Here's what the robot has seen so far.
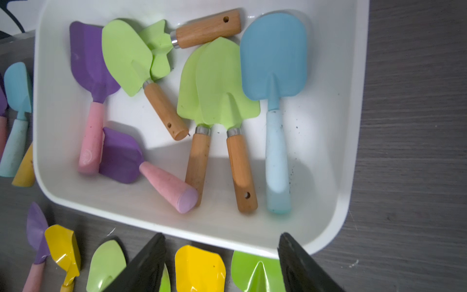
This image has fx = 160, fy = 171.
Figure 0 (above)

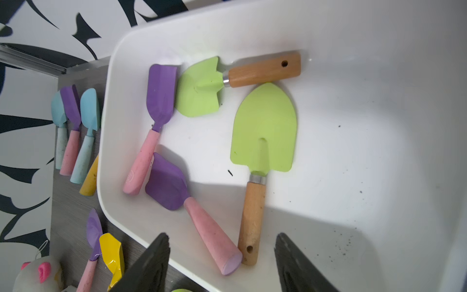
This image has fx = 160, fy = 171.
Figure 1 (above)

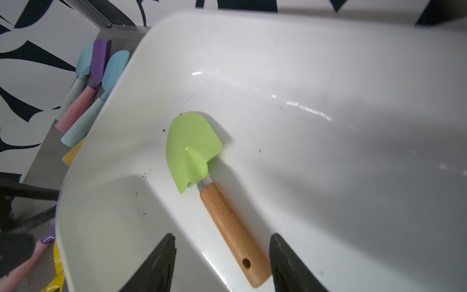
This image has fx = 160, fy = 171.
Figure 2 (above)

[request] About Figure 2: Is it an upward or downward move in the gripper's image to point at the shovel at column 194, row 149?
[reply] up
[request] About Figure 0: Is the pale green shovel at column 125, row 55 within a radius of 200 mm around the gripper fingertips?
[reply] No.
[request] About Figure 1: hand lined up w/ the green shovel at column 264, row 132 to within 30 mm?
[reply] No.
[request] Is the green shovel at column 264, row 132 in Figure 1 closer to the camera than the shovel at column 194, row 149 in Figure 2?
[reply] No.
